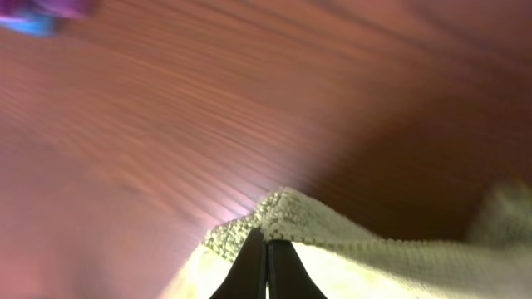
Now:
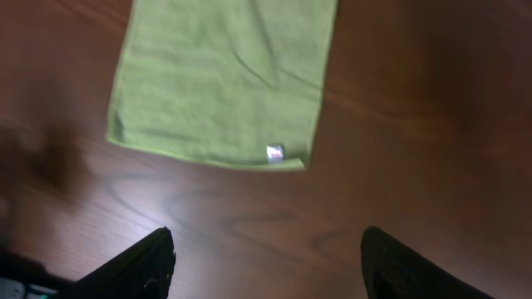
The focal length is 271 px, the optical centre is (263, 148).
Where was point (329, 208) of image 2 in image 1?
out of view
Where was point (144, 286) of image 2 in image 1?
on the gripper
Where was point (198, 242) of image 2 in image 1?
out of view
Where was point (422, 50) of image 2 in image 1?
out of view
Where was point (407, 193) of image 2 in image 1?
out of view
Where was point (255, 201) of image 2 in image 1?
out of view
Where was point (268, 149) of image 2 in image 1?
out of view
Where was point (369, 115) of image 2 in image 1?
out of view
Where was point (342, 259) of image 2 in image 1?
out of view
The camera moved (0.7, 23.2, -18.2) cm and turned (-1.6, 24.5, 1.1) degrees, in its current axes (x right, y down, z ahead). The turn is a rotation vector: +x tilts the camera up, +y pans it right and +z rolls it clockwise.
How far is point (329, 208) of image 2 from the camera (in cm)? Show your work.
In image 1: out of view, so can't triangulate
Estimated depth ~ 42.3 cm
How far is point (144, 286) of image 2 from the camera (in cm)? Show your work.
In image 1: it moves with the camera, so can't triangulate
Estimated depth ~ 7.6 cm
